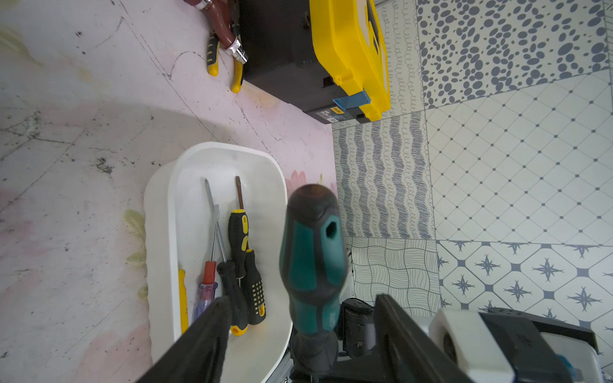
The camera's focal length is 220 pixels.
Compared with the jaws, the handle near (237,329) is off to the left.
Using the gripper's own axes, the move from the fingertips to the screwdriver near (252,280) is 2.7in to the left, 6.0in down and 5.8in forward.
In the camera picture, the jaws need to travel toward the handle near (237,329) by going down.
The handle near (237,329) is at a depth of 10.5in.
